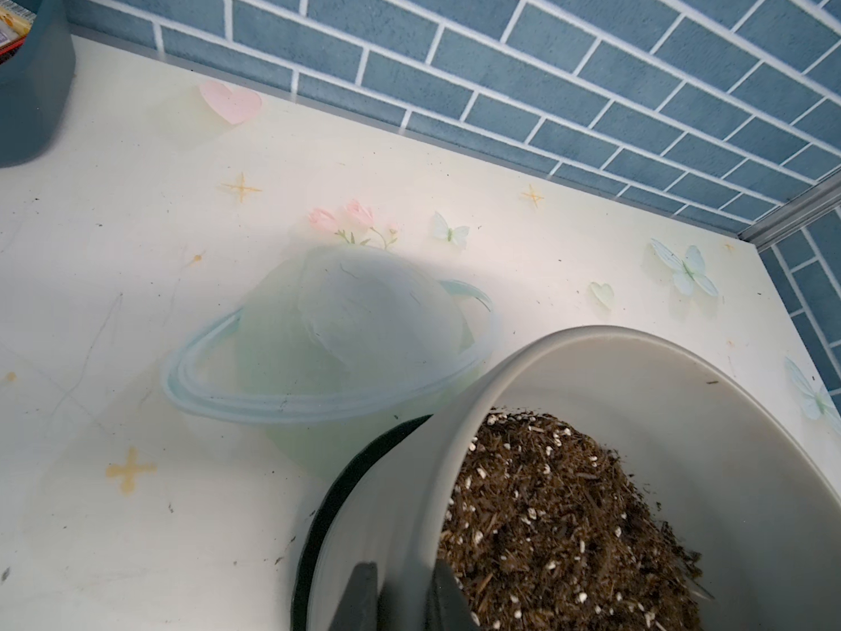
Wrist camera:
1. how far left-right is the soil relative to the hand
right by 0.077 m
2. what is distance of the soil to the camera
0.170 m
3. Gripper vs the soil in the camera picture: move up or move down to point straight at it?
down
